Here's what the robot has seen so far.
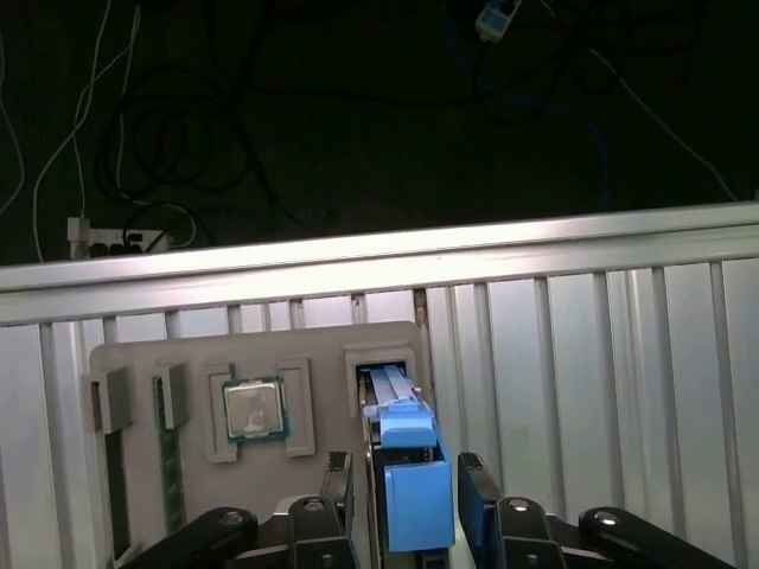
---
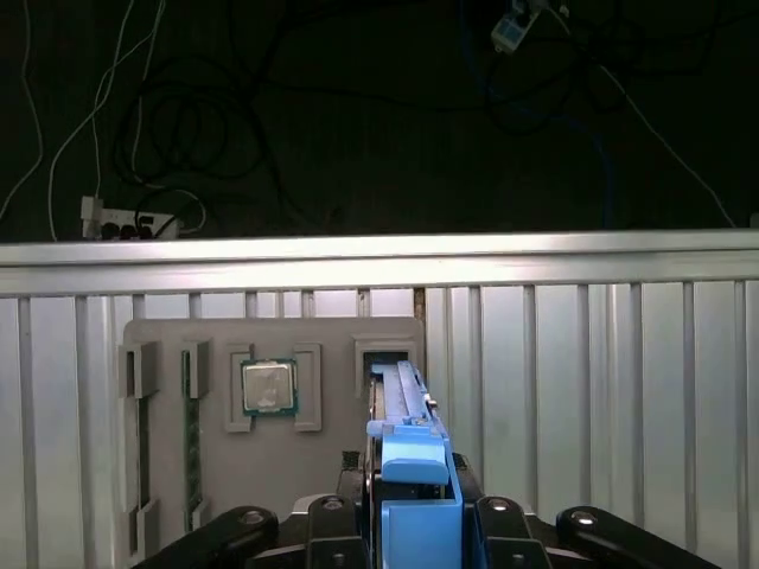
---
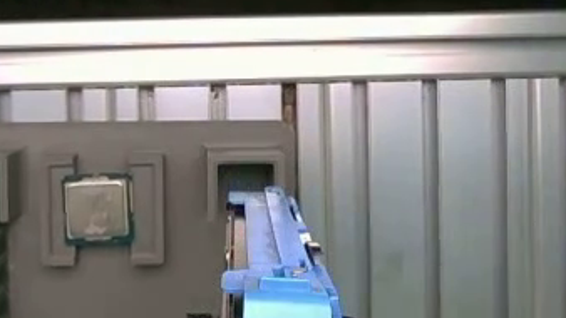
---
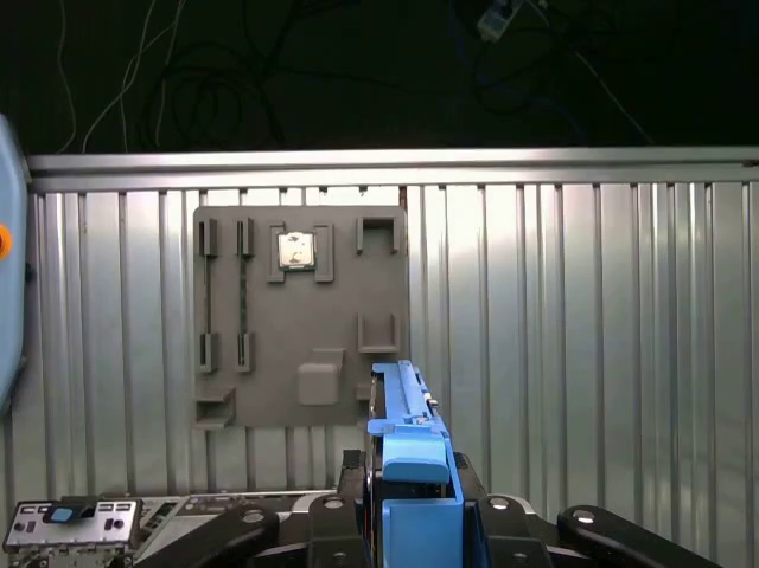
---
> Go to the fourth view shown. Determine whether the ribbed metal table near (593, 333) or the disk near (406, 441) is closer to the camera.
The disk
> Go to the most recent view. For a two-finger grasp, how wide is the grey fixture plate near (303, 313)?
21.0 centimeters
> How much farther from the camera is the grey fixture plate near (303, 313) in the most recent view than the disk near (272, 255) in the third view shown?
28.9 centimeters
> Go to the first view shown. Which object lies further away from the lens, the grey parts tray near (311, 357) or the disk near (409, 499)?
The grey parts tray
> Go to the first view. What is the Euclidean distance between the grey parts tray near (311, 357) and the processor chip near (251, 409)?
4.6 centimeters
